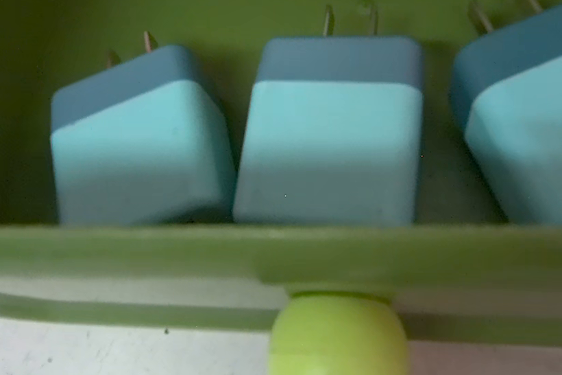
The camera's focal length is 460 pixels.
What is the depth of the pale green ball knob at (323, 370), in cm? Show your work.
Real size ≈ 2.1 cm
Edges: (269, 370), (408, 370)
Size in pixels = 408 - 269 = 139 px
Distance from the camera = focal length * real size / size in pixels = 460 * 2.1 / 139 = 6.9 cm
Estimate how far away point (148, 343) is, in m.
0.123
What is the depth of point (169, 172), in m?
0.108
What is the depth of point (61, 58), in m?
0.135
